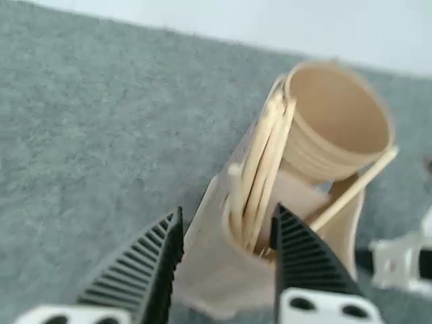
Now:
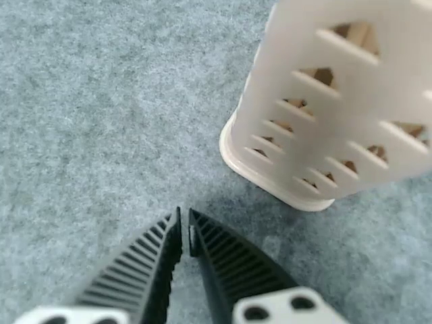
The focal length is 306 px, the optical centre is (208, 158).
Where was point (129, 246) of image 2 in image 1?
on the gripper
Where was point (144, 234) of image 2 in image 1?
on the gripper
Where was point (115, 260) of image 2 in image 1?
on the gripper
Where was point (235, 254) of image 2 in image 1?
on the gripper
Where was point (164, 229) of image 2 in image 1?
on the gripper
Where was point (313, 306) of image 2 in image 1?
on the gripper
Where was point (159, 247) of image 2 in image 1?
on the gripper
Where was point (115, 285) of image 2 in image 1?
on the gripper
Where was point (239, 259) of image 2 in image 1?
on the gripper
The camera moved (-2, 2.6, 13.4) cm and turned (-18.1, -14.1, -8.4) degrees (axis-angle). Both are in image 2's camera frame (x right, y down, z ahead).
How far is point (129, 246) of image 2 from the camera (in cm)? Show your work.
In image 1: it moves with the camera, so can't triangulate
Depth ~ 10.0 cm
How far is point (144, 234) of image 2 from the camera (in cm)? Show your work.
In image 1: it moves with the camera, so can't triangulate
Depth ~ 10.8 cm
